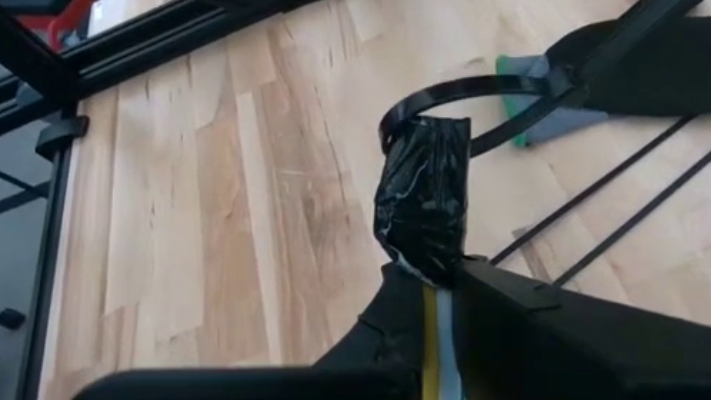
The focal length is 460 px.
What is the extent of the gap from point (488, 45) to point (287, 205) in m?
0.21

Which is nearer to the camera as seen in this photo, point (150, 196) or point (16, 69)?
point (150, 196)

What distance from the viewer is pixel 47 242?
17.05 inches

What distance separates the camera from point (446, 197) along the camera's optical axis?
0.10m

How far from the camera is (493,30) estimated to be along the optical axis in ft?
1.27

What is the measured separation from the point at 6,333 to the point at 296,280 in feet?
5.42

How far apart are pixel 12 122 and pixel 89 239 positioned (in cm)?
21.8

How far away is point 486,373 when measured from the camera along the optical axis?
7.8 cm

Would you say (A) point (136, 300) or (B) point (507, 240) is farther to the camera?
(A) point (136, 300)

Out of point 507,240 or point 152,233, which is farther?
point 152,233

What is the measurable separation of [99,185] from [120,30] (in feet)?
0.65

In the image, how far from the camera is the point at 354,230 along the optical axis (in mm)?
336

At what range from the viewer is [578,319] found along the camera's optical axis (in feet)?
0.19

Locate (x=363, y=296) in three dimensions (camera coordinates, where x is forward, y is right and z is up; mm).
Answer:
(310, 6, -64)

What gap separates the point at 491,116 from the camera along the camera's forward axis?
1.130ft

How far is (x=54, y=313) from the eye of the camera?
389mm

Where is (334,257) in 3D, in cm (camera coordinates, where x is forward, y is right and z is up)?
(33.1, -1.4, -4.1)

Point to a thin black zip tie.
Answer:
[423, 92]
